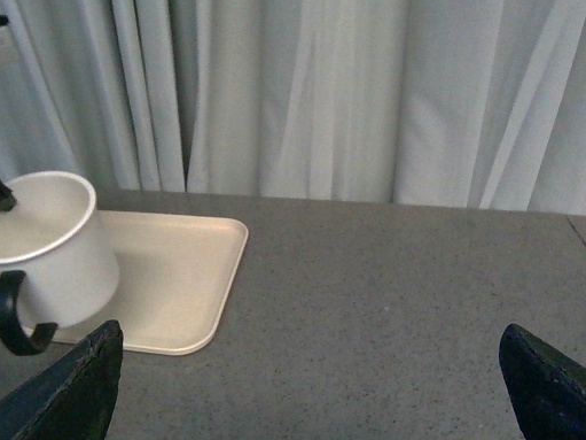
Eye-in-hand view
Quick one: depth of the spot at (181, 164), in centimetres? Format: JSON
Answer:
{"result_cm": 66.3}
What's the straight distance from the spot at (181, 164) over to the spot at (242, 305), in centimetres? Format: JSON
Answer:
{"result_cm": 27.9}
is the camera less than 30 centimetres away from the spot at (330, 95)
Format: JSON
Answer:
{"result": false}
